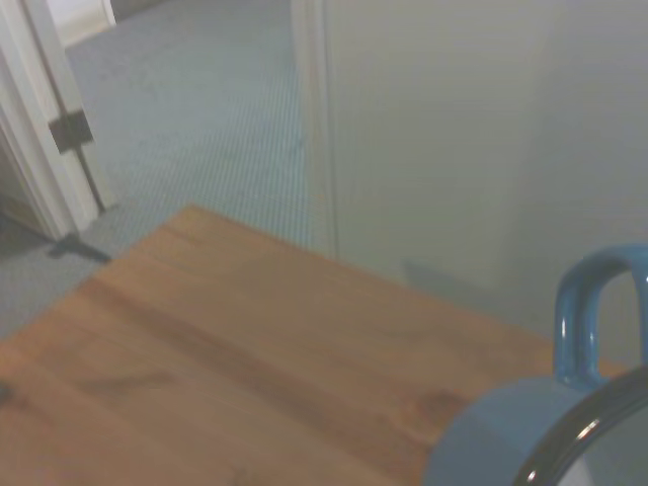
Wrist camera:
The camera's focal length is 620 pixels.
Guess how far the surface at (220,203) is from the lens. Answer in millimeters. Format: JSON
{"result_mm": 1757}
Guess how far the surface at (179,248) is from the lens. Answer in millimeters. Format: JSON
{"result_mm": 615}
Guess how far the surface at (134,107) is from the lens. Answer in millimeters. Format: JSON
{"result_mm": 2183}
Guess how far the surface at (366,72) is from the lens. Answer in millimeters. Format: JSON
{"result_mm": 776}
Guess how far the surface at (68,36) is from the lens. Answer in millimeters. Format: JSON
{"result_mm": 2524}
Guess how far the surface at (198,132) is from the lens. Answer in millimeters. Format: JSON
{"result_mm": 2045}
